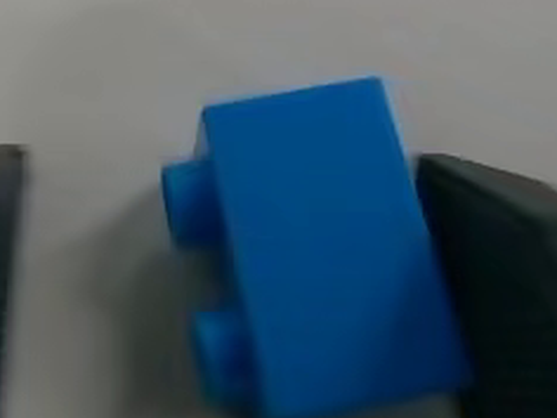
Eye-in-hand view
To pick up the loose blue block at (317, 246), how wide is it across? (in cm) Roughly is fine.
2 cm.

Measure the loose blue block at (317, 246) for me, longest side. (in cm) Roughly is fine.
3 cm.

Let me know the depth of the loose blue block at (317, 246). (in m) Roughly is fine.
0.09 m.

